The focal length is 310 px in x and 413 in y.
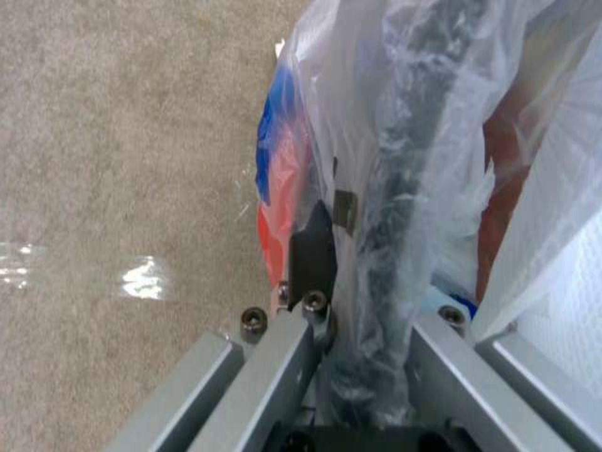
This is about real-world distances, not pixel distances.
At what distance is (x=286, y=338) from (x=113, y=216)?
41.6 centimetres

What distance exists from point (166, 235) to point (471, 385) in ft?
1.37

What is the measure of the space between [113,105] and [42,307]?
0.22 m

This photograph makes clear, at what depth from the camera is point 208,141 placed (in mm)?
456

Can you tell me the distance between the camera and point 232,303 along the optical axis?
416mm

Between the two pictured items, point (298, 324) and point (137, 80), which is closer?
point (298, 324)

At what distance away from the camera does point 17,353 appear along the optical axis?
0.37 metres

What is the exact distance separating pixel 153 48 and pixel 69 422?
40.2 cm

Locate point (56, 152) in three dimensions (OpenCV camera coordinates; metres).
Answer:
(-0.339, -0.076, 0.421)

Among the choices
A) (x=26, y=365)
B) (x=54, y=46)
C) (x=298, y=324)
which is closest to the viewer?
(x=298, y=324)

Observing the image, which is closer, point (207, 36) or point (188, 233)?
point (188, 233)

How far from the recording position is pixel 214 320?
40.8 cm

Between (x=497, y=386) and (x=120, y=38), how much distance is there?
22.27 inches

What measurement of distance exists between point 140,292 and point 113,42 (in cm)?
29.3

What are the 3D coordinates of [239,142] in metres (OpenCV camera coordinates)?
(-0.091, -0.093, 0.461)

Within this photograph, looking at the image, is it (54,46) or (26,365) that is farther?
(54,46)

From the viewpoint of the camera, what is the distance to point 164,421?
66 millimetres

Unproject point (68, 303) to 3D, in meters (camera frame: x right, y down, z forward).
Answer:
(-0.297, 0.075, 0.387)

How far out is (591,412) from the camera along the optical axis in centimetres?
6.5

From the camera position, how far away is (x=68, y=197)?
412 mm

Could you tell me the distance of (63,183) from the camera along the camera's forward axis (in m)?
0.41

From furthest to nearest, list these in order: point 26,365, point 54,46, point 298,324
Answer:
point 54,46, point 26,365, point 298,324

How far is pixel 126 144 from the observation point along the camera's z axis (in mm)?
438
